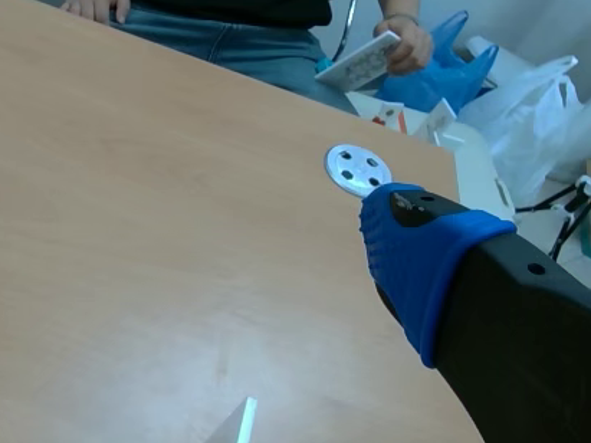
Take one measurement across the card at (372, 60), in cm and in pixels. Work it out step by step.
Physical size ~ 12.4 cm
Opposite edges: (332, 86), (398, 44)
Size in pixels = sqrt((398 - 332)**2 + (86 - 44)**2) = 78 px
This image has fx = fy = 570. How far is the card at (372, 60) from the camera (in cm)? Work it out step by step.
Distance from the camera = focal length * physical size / size in pixels = 570 * 12.4 / 78 = 90.6 cm
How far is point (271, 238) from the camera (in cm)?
49.6
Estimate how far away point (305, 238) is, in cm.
50.6
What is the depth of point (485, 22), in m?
2.023
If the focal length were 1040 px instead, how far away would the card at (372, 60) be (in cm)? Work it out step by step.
Distance from the camera = focal length * physical size / size in pixels = 1040 * 12.4 / 78 = 165.3 cm
